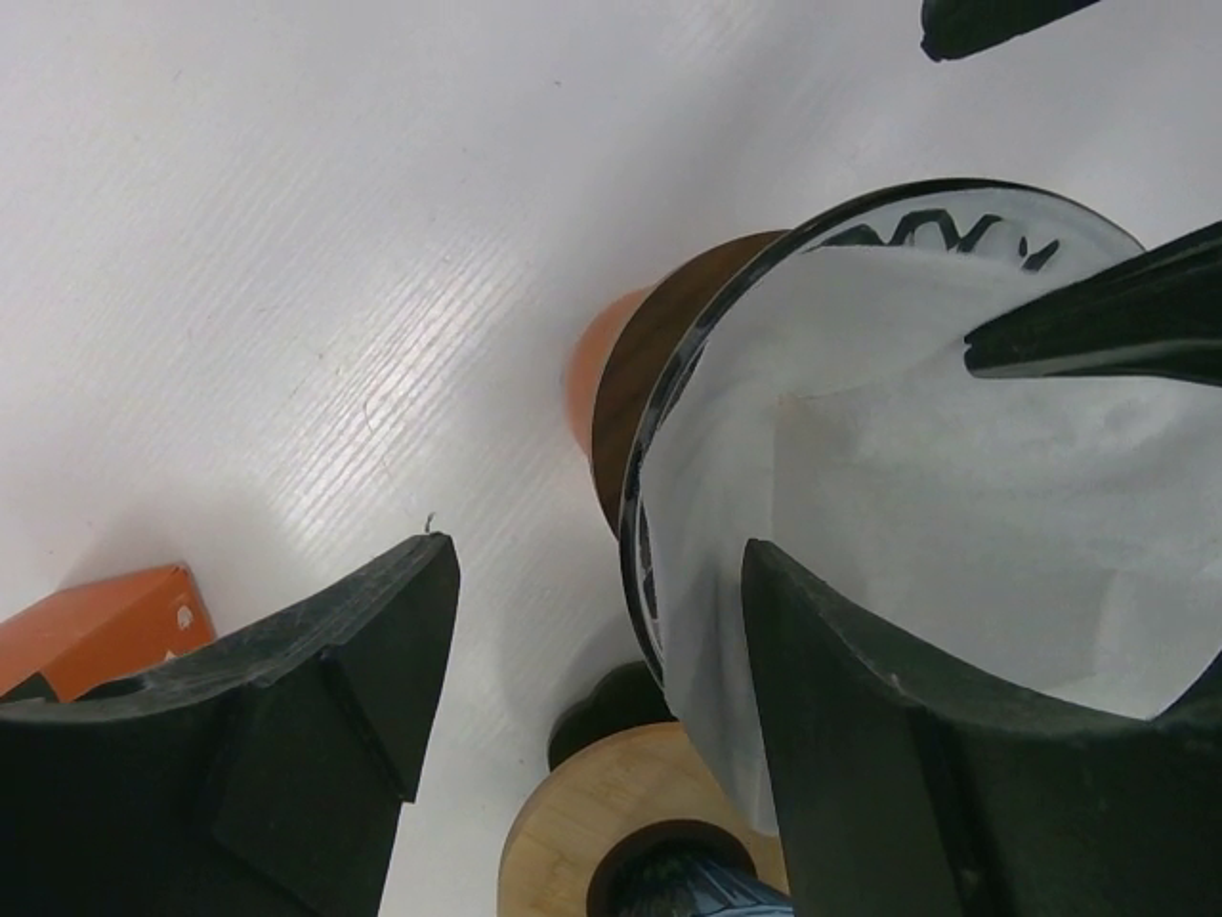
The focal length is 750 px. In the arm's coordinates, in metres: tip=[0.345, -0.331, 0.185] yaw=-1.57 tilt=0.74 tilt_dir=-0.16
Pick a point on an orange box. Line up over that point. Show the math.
Orange box: at (90, 635)
Where the gripper would land: (596, 546)
Offset right in the image ≈ -0.155 m
Offset up in the image ≈ -0.054 m
Image right, in the arm's axes = (cos(yaw), sin(yaw)) = (cos(-1.57), sin(-1.57)) = (0.001, -1.000)
Image up, in the arm's axes = (-sin(yaw), cos(yaw)) = (1.000, 0.001)
Move = offset right × image right + offset up × image up = -0.155 × (0.001, -1.000) + (-0.054) × (1.000, 0.001) = (-0.054, 0.155) m
New position = tip + move = (0.345, -0.331) + (-0.054, 0.155) = (0.291, -0.176) m
Distance to move = √((-0.054)² + 0.155²) = 0.164 m
Lined up before moving (within 0.02 m)? 0.164 ≥ 0.02, so no
